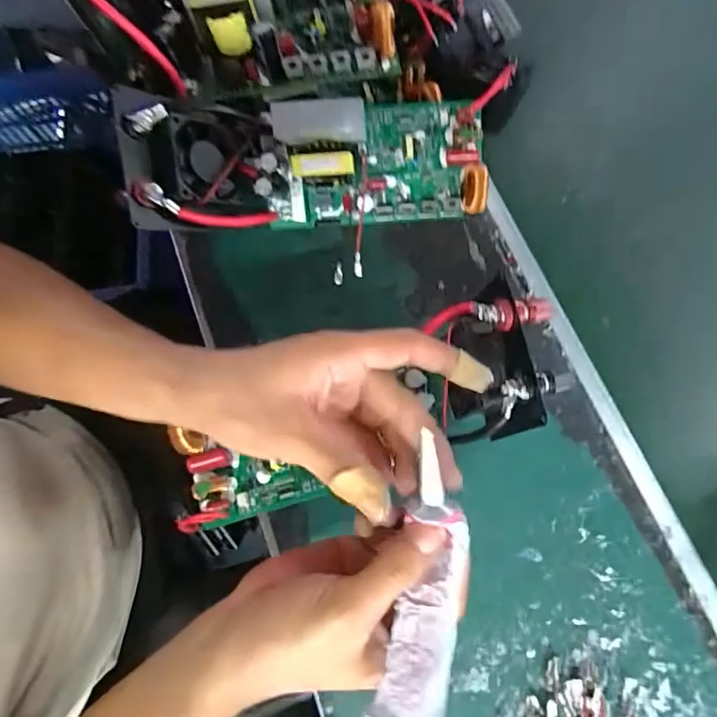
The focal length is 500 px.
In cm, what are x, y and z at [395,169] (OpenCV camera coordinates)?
(3.3, -16.5, 43.0)

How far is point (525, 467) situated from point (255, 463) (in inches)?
8.11

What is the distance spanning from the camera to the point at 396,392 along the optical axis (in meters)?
0.260

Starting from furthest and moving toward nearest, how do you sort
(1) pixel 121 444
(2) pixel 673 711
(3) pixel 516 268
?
(1) pixel 121 444, (3) pixel 516 268, (2) pixel 673 711

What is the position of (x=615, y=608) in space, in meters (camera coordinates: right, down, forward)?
(0.182, 0.176, 0.341)

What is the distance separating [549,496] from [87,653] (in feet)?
1.162

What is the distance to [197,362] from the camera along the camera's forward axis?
26.3 centimetres

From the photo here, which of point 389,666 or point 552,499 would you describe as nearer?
point 389,666

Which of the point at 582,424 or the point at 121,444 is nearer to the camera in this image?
the point at 582,424

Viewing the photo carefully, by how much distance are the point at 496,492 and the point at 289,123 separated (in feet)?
1.075

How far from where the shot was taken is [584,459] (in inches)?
14.67

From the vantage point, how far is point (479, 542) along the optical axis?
36.3 centimetres

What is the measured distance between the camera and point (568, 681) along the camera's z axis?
0.324 meters

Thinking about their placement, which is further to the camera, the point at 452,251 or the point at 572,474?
the point at 452,251

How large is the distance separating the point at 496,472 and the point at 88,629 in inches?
12.50

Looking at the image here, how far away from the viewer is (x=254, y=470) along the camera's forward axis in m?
0.381

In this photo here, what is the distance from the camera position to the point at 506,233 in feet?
1.452

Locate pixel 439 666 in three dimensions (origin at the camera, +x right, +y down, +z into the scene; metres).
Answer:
(0.036, 0.134, 0.216)

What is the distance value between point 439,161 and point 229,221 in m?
0.187

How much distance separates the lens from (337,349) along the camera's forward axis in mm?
249

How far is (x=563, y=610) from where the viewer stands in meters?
0.343

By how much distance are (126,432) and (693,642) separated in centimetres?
49.9

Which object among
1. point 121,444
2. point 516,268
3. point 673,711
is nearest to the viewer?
point 673,711
